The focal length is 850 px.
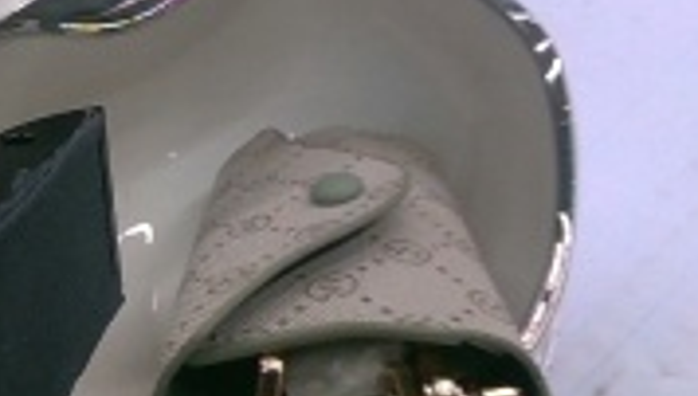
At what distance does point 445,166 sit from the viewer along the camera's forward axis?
8.30 inches

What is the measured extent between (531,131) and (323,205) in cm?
5.5

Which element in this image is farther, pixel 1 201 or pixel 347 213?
pixel 347 213

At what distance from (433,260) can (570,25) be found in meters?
0.177

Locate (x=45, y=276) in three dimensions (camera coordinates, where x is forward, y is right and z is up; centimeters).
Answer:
(8.6, -3.0, -0.8)

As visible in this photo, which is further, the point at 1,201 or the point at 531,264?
the point at 531,264

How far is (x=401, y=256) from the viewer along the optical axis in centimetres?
14.5

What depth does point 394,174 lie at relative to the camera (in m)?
0.161

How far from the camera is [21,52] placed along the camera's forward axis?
0.511 feet

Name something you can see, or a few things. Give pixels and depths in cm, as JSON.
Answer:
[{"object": "beige key pouch", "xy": [358, 276], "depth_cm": 14.0}]

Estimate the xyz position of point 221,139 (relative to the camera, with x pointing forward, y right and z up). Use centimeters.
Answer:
(23.2, -3.5, 1.6)

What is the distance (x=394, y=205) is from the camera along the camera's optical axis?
156 mm

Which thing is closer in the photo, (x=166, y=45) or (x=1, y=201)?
(x=1, y=201)

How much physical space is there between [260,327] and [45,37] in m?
0.067

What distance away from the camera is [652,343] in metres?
0.234

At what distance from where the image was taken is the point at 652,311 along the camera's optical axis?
23.9 cm

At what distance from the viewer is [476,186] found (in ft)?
0.659

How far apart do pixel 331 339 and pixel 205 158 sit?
0.110m
